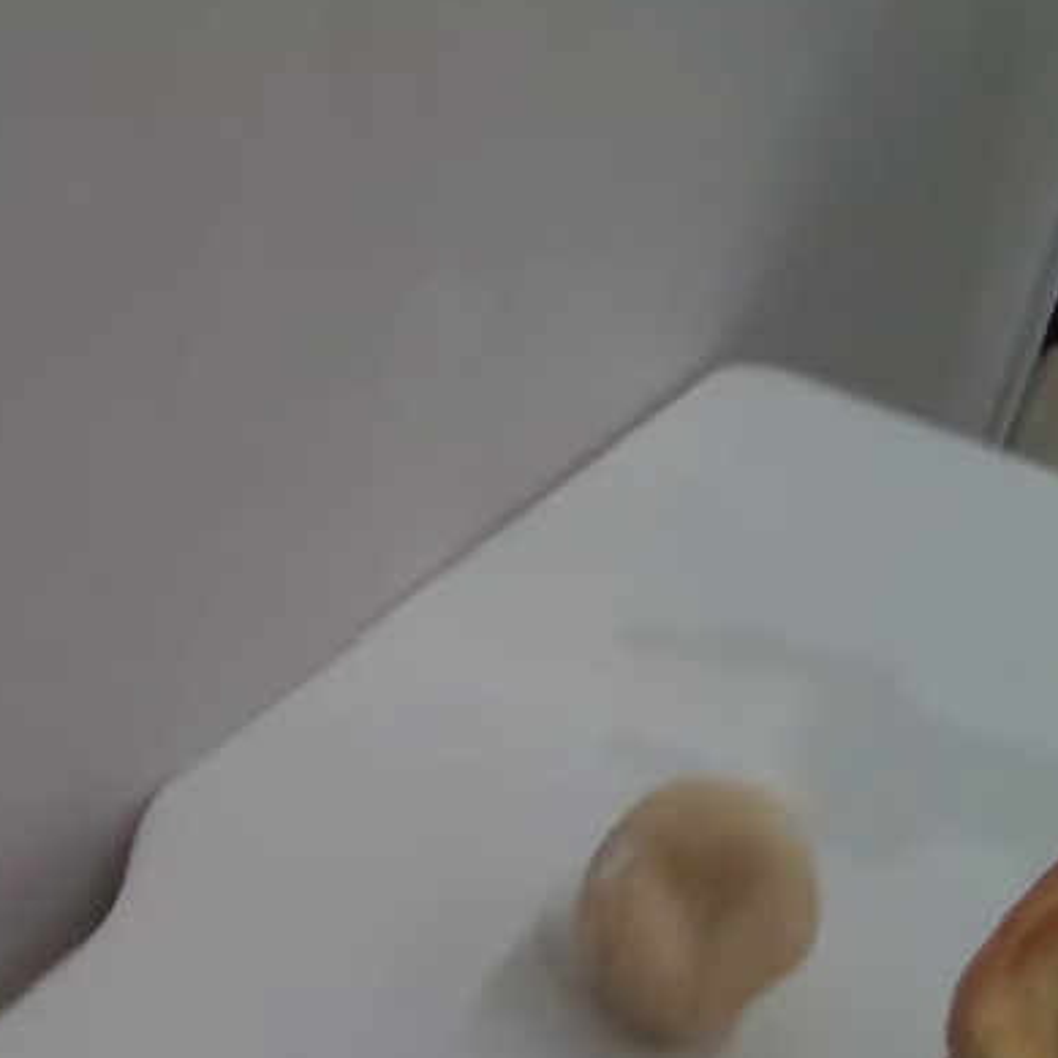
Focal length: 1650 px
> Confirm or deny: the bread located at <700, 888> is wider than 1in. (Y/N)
Y.
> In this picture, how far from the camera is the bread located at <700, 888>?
The bread located at <700, 888> sits about 0.403m away.
